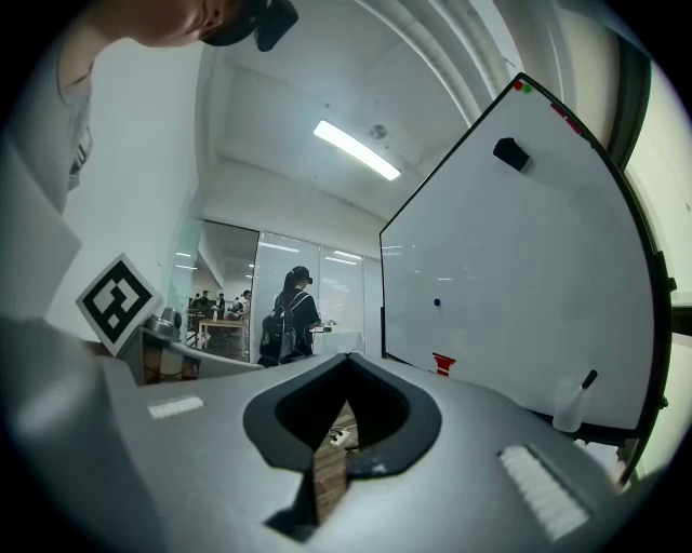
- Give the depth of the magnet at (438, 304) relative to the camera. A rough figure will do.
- about 60 cm
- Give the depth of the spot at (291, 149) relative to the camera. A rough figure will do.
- about 207 cm
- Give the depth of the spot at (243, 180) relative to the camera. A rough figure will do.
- about 226 cm
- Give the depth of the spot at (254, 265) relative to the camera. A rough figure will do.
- about 233 cm
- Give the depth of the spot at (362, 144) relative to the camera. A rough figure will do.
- about 146 cm
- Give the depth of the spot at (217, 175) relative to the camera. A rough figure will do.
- about 201 cm
